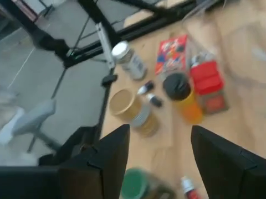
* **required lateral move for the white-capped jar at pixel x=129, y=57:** left
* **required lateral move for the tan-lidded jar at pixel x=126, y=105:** left
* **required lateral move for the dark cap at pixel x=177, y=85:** right
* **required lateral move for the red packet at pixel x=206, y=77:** right
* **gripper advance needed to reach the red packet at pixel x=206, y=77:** 20 centimeters
